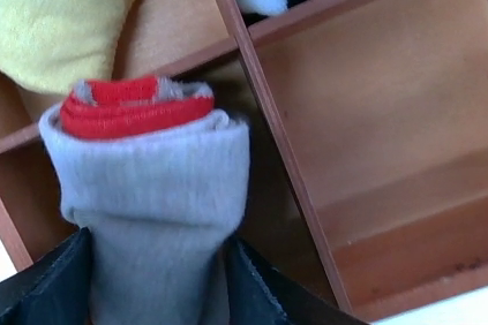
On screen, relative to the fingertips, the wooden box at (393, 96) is higher.
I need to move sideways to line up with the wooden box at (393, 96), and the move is 8.2 cm to the right.
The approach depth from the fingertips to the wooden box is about 4.7 cm.
